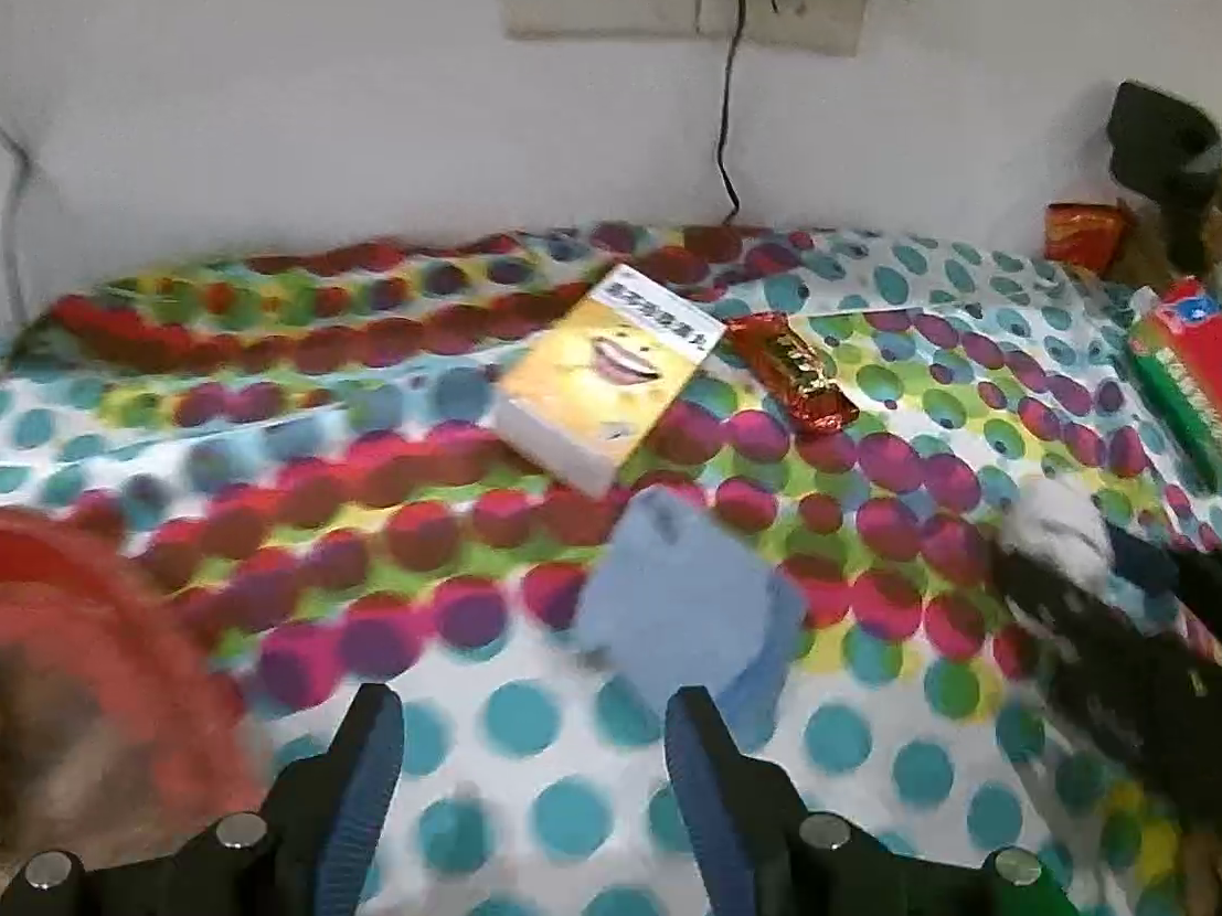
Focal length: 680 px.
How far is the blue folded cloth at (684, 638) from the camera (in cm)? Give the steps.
True size ≈ 5.4 cm
Opposite edges: (636, 698), (755, 552)
Size in pixels = √((755 − 636)² + (698 − 552)²) = 188 px
Distance = focal length × true size / size in pixels = 680 × 5.4 / 188 = 19.5 cm
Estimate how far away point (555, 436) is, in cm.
22.5
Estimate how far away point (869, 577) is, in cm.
22.3
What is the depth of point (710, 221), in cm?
33.5
